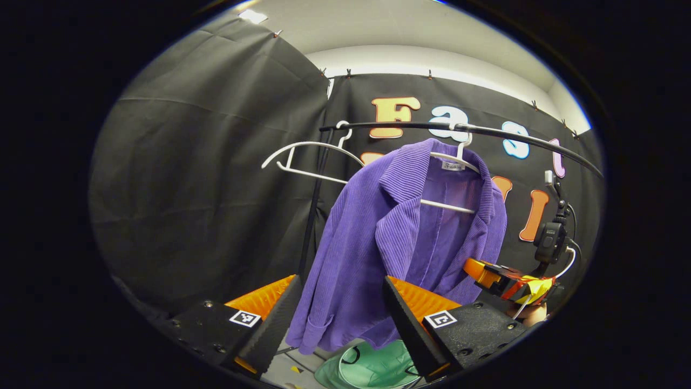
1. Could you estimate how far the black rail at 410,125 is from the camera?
Roughly 33 cm from the viewpoint.
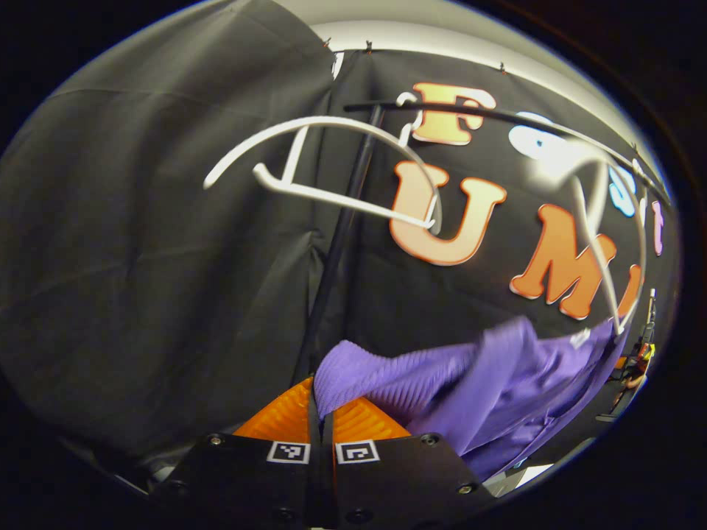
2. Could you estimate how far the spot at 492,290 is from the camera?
Roughly 60 cm from the viewpoint.
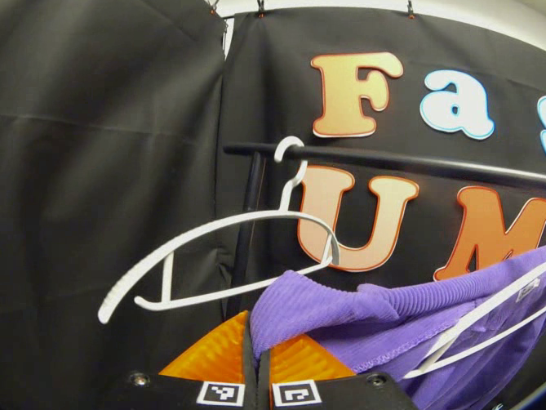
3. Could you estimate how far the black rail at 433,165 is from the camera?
Roughly 19 cm from the viewpoint.
